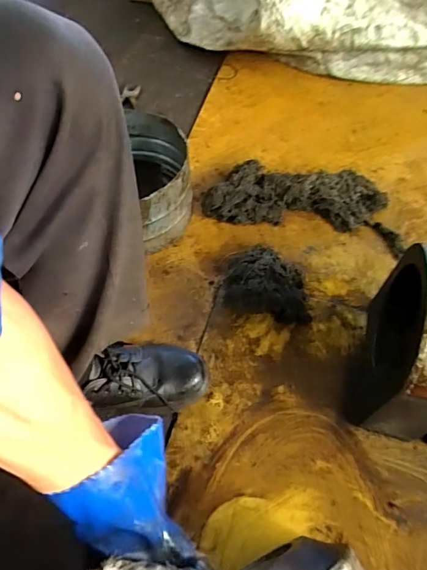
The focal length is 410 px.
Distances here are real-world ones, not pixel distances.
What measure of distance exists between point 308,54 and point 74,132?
3.238 ft

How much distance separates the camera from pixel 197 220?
85.6 centimetres

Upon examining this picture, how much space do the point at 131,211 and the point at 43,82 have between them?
0.509 feet

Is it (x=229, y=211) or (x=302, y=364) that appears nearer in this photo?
(x=302, y=364)

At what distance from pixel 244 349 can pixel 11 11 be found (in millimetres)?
544

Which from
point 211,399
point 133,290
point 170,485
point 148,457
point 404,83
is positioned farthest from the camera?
point 404,83

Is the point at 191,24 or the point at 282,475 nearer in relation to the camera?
the point at 282,475

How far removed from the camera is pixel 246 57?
3.759ft

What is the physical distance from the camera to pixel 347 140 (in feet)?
3.265

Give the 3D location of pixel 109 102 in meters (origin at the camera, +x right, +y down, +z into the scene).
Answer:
(-0.083, -0.145, 0.323)

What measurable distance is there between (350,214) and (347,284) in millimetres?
171

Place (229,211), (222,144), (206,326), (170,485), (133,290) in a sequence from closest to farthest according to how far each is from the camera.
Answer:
1. (133,290)
2. (170,485)
3. (206,326)
4. (229,211)
5. (222,144)

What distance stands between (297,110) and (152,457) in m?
0.948

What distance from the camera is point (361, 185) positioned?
2.866 feet

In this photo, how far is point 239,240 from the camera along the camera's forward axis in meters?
0.831

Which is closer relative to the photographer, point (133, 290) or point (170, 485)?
point (133, 290)

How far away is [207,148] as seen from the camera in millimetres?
981

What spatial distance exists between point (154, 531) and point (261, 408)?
11.32 inches

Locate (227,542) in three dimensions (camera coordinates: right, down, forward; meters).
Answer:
(0.019, 0.346, 0.547)

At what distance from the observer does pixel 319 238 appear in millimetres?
832

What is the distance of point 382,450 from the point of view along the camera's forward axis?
610 millimetres

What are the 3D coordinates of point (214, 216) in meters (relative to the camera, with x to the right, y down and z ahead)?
(0.002, -0.142, 0.849)

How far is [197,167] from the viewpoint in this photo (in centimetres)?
95.6
